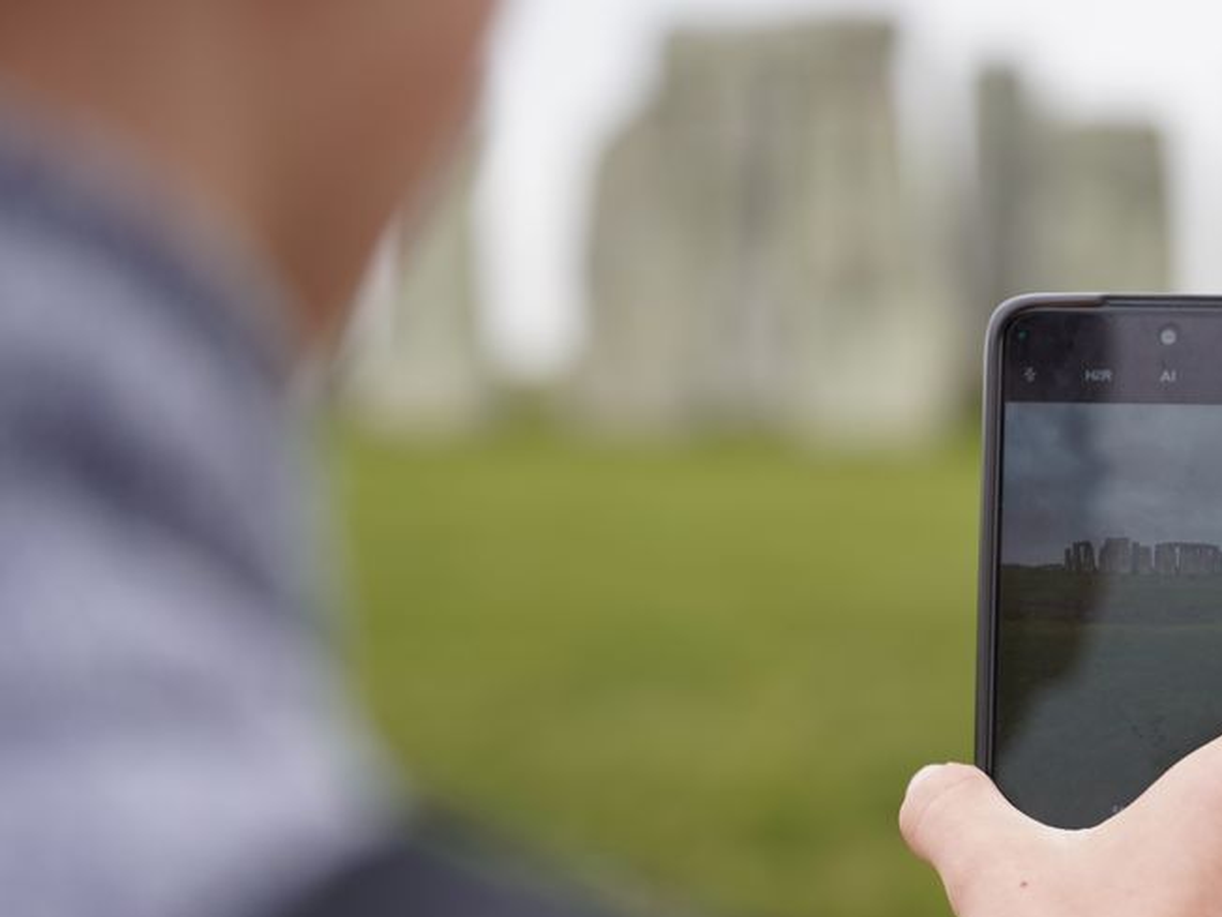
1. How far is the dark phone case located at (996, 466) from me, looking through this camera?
69.6cm
